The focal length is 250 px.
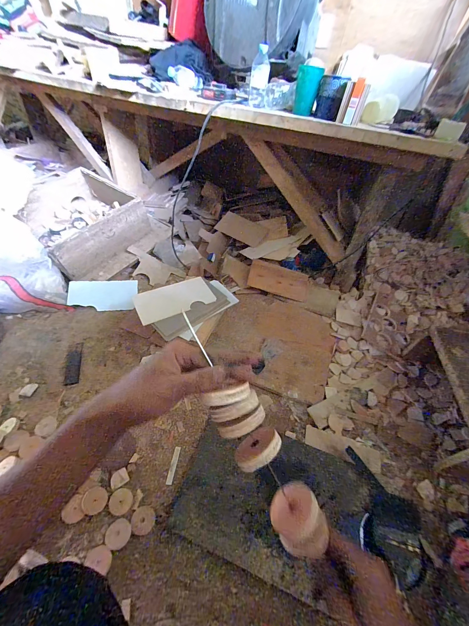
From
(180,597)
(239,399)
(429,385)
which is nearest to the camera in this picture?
(239,399)

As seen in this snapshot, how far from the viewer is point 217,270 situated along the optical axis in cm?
110.4

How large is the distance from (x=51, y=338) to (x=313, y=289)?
39.79 inches

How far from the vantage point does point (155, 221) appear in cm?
123.3

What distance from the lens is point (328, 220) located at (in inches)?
39.56

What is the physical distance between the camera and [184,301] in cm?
83.3

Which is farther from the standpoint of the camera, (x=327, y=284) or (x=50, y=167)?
(x=50, y=167)

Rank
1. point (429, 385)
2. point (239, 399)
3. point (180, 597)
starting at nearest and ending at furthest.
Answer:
point (239, 399)
point (180, 597)
point (429, 385)

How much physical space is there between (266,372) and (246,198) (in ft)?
3.346

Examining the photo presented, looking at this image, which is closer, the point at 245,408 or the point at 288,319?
the point at 245,408

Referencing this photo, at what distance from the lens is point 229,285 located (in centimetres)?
107.0

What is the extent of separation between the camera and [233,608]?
0.509 m

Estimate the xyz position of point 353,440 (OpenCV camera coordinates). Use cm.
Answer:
(33.5, 35.9, 71.6)

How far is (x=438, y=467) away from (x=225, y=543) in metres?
0.607

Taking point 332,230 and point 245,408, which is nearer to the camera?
point 245,408

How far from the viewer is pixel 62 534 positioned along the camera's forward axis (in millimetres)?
554

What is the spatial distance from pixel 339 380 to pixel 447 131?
725mm

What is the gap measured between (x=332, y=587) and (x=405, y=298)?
36.80 inches

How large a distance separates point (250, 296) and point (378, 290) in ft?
1.752

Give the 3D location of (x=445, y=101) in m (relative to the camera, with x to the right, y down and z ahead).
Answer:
(0.847, -0.850, 1.019)

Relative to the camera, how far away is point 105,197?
1.348 metres

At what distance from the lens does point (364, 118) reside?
819mm

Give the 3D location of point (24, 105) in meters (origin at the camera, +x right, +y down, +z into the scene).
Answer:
(-1.604, -1.584, 1.938)
